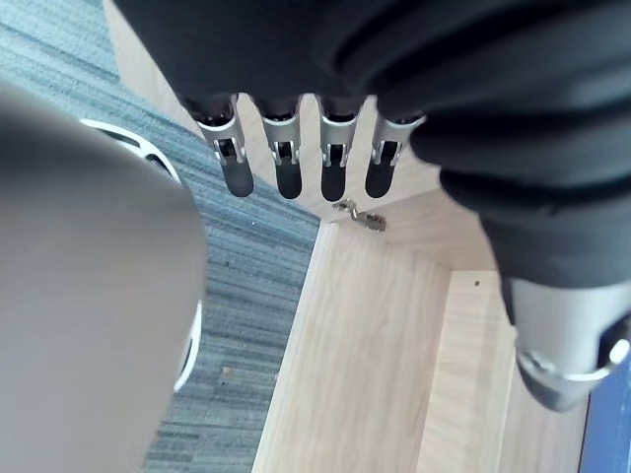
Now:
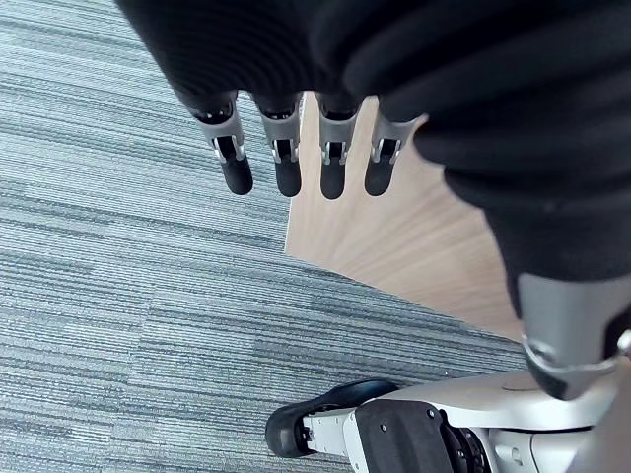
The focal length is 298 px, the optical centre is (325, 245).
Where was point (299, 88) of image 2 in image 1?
on the gripper
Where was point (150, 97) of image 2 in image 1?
out of view
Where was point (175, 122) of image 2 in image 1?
out of view
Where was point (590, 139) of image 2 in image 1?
on the gripper
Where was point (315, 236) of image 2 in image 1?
[132, 54]
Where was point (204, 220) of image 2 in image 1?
[52, 40]
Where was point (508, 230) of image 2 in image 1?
on the gripper
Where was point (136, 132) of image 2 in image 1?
out of view
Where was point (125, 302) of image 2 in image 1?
out of view
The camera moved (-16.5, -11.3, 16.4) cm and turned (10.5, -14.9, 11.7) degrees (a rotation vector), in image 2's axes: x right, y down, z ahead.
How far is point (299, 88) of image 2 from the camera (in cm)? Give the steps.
Match in image 1: it moves with the camera, so can't triangulate
Estimated depth ≈ 6.9 cm
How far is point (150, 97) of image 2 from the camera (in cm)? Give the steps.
Match in image 1: out of view, so can't triangulate
Estimated depth ≈ 52.7 cm
